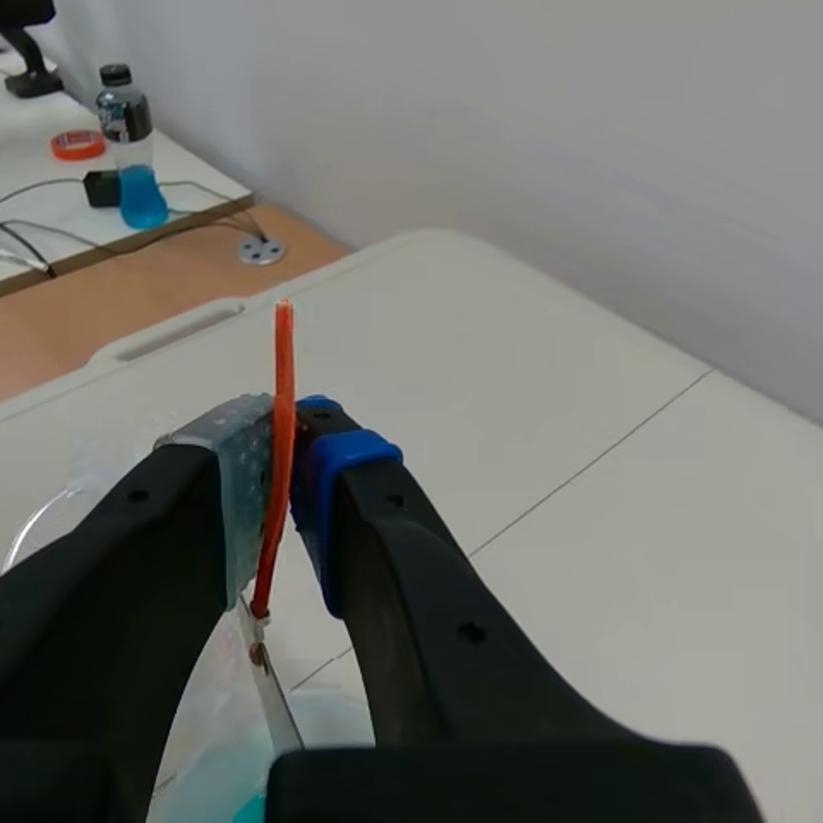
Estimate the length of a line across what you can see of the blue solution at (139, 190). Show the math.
Actual size: about 8.6 cm
Opposite edges: (134, 167), (148, 227)
Size in the image = sqrt((148 - 134)^2 + (227 - 167)^2) = 62 px
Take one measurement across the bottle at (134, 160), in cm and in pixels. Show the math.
Actual size: about 22.3 cm
Opposite edges: (112, 63), (150, 227)
Size in the image = sqrt((150 - 112)^2 + (227 - 63)^2) = 168 px
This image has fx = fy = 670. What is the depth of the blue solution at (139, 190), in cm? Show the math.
Distance from the camera = focal length * actual size / size in the image = 670 * 8.6 / 62 = 92.9 cm
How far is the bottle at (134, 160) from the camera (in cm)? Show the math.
Distance from the camera = focal length * actual size / size in the image = 670 * 22.3 / 168 = 88.9 cm
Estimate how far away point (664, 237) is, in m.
0.607
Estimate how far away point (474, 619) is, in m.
0.067
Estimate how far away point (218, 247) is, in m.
0.984
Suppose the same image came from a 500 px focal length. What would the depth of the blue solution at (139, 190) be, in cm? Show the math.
Distance from the camera = focal length * actual size / size in the image = 500 * 8.6 / 62 = 69.4 cm
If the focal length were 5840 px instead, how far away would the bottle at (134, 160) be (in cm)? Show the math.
Distance from the camera = focal length * actual size / size in the image = 5840 * 22.3 / 168 = 775.2 cm
